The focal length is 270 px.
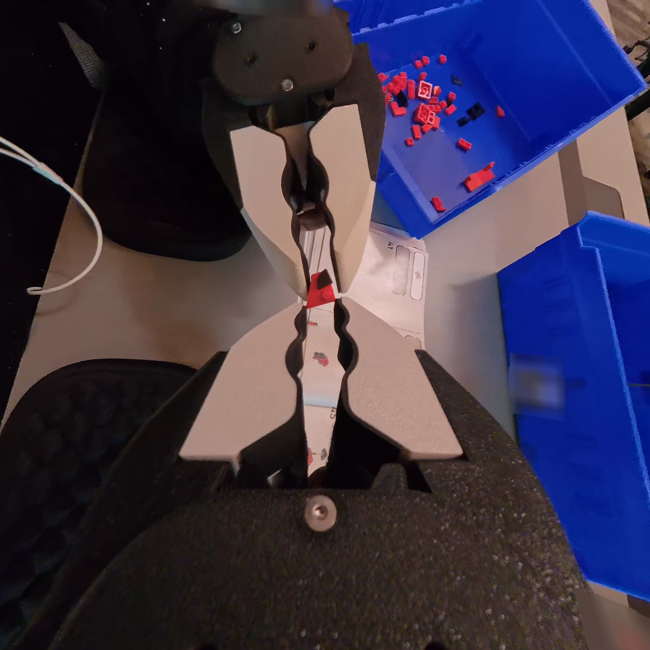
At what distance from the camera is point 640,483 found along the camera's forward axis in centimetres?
18.6

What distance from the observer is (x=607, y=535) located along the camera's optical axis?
0.662 feet

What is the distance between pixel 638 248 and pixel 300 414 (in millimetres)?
396

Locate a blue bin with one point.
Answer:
(548, 147)

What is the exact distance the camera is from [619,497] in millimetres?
197

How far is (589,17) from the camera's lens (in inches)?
11.43

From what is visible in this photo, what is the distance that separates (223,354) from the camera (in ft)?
0.309

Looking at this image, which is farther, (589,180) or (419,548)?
(589,180)

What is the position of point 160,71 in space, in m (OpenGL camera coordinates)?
(-0.116, 0.180, -0.193)

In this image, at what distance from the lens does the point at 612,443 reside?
0.203 meters

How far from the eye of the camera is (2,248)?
0.168 metres

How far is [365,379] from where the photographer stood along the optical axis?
8.3 cm

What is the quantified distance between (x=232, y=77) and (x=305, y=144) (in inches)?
1.76

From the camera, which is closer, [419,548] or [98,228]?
[419,548]

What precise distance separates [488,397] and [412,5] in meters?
0.408

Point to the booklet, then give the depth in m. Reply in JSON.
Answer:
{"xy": [387, 281], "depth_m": 0.278}

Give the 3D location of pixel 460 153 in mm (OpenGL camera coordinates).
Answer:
(169, 214, -340)

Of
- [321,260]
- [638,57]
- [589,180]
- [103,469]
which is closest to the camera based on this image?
[103,469]

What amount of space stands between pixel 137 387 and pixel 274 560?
7.22 inches
